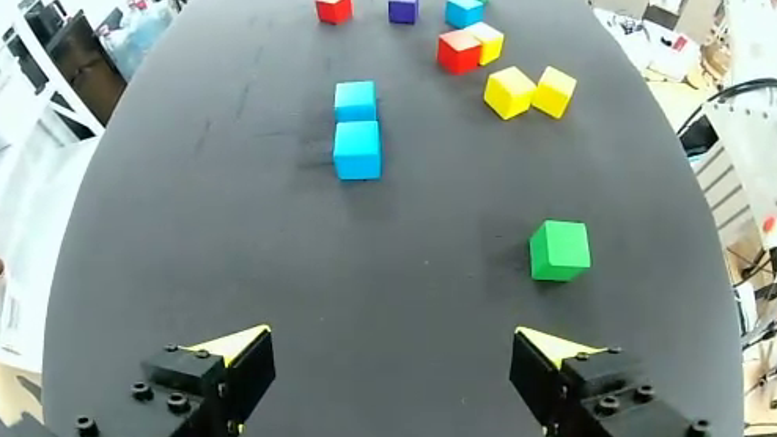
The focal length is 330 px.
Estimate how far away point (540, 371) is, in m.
0.085
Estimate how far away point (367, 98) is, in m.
0.242
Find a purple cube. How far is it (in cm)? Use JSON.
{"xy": [401, 0], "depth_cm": 31.5}
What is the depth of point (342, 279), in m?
0.209
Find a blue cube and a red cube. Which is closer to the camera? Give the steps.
Blue cube: pixel (356, 137), depth ~ 22.4 cm
Red cube: pixel (458, 46), depth ~ 27.4 cm
Depths: 22.4 < 27.4
Closer to the camera: blue cube
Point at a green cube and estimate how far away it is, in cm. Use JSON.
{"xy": [559, 244], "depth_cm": 18.5}
